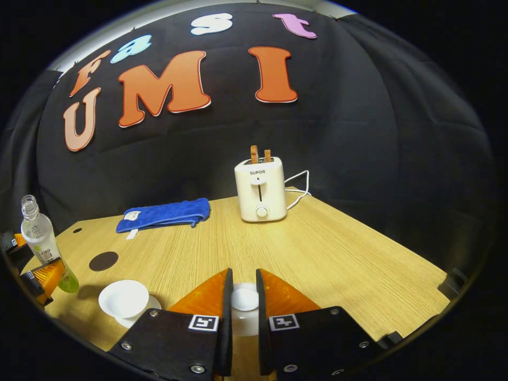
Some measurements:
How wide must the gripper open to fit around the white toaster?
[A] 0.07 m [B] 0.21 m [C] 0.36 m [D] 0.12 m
D
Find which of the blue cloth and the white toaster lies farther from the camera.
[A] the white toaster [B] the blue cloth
B
